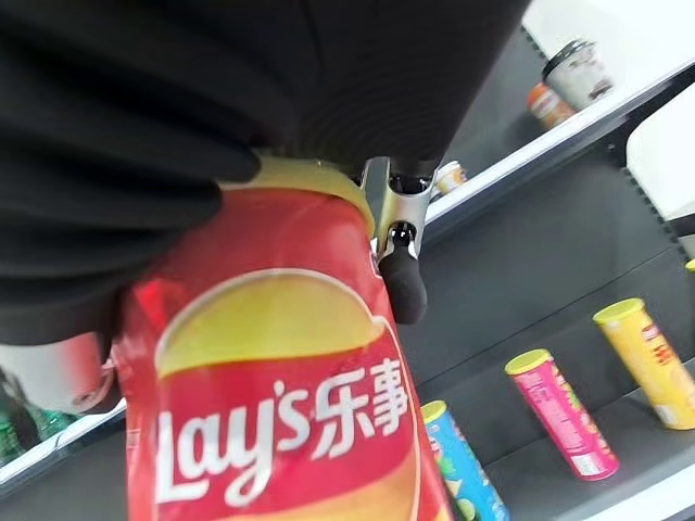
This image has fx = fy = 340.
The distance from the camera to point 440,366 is 0.733 m.
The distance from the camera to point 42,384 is 0.076 m.
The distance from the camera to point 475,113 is 0.718 m.
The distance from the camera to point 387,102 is 0.067 m.
